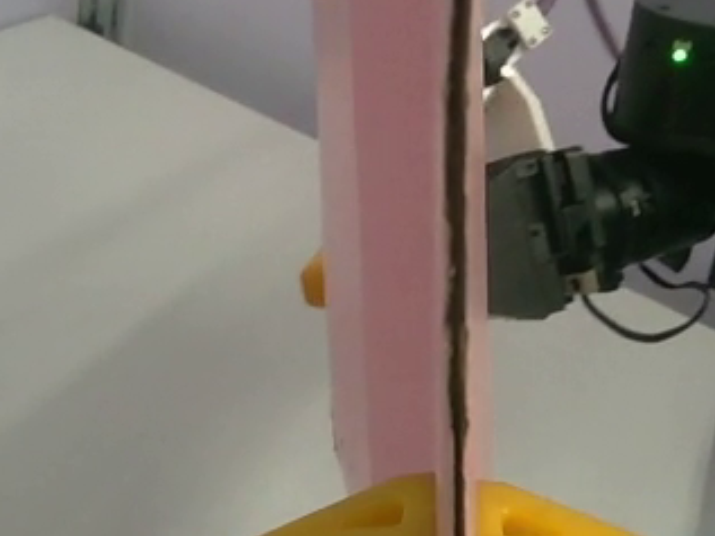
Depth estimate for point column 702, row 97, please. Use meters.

~0.35 m

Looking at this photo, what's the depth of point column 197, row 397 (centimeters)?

~54 cm

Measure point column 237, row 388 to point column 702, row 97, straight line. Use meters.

~0.33 m

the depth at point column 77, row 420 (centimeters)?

~50 cm

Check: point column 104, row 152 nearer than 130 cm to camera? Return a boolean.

true

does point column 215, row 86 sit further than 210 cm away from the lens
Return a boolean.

false

